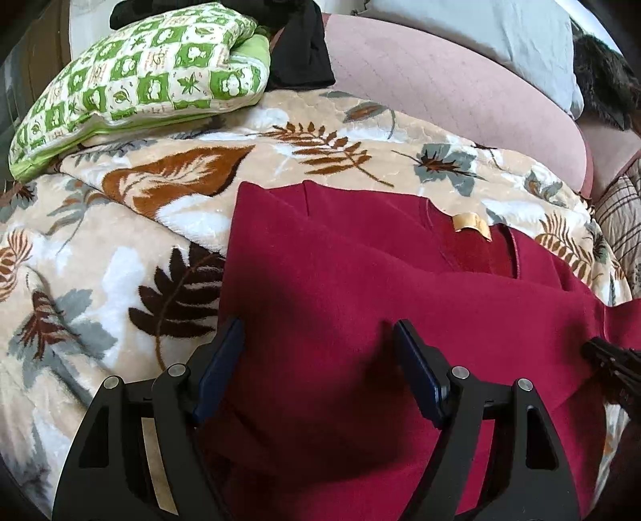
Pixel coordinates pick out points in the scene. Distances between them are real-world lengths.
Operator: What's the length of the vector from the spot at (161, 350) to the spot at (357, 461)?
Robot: 4.6 inches
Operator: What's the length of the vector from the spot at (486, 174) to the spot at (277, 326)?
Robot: 14.9 inches
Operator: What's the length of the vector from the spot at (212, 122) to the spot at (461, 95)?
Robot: 14.6 inches
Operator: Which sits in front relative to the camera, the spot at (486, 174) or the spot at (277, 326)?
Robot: The spot at (277, 326)
